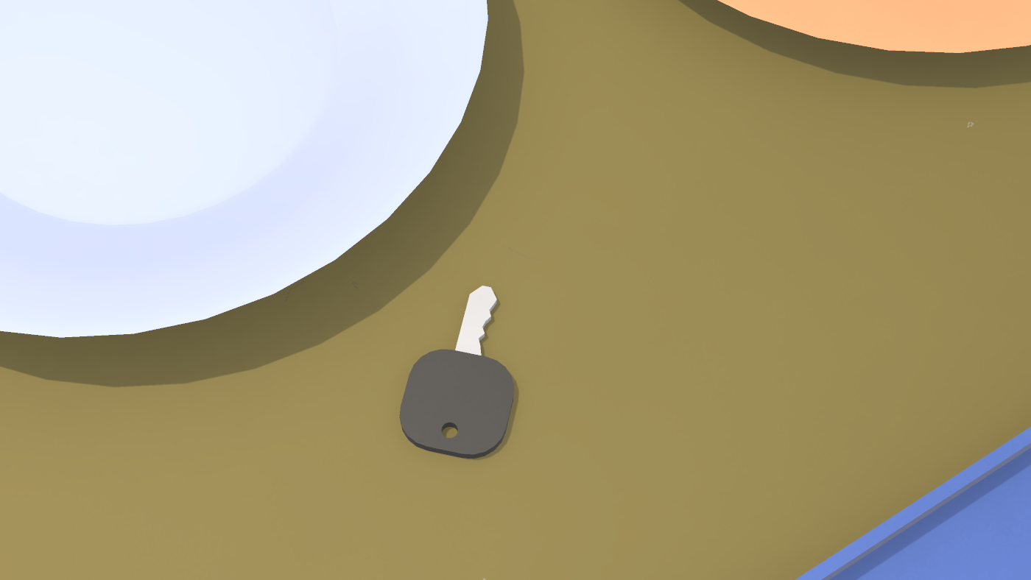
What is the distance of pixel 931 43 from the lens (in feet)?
1.224

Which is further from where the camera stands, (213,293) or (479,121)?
(479,121)

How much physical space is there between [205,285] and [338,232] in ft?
0.111

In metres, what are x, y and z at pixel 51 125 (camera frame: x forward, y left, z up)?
(0.371, 0.122, 0.043)

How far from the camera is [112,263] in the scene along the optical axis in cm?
34.5

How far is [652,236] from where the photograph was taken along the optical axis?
0.363 metres

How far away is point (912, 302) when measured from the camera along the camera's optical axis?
1.165ft

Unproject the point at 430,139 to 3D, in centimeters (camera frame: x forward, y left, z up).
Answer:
(34.9, 2.1, 3.7)

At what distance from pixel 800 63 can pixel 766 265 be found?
65 millimetres

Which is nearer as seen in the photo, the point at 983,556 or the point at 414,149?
the point at 983,556

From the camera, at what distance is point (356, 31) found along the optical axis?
38.4 cm

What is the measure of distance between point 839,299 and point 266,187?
0.489ft

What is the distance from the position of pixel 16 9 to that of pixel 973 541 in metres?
0.286

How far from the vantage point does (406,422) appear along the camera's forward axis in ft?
1.099

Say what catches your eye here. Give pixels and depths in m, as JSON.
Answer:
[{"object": "key", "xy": [459, 391], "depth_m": 0.339}]

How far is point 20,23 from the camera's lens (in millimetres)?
386

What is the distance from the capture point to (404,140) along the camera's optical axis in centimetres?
35.3

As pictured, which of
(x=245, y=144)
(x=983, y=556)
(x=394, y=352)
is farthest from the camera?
(x=245, y=144)
